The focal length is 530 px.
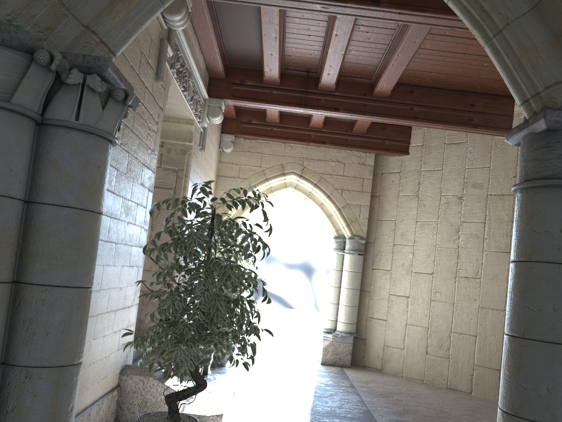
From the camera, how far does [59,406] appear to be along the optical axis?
1.53m

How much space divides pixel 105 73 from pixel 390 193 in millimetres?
6077

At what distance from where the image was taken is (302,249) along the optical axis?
356 inches

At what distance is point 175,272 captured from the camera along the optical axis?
5127 millimetres

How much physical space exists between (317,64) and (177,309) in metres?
3.64

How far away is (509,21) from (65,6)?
1.32m

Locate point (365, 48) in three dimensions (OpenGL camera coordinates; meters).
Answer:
(0.79, 1.52, -5.03)

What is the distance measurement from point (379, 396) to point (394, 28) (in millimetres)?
3584

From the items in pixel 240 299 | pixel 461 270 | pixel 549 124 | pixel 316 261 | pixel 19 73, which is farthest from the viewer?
pixel 316 261

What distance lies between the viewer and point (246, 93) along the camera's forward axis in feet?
18.9

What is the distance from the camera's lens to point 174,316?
294 cm

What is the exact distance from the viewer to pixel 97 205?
164cm

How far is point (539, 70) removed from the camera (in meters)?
1.62

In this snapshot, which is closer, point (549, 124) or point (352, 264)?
point (549, 124)

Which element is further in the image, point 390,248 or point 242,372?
point 390,248

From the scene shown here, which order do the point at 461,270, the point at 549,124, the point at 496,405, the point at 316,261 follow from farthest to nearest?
the point at 316,261
the point at 461,270
the point at 496,405
the point at 549,124

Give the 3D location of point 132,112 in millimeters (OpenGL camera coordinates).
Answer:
(-882, 582, -3195)

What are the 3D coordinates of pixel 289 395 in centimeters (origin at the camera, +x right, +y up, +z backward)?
(8, -177, -500)

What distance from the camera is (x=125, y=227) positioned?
129 inches

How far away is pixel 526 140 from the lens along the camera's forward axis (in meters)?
1.69

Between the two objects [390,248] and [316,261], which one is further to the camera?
[316,261]

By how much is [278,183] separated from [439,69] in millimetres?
2833

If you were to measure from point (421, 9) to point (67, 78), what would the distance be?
264cm
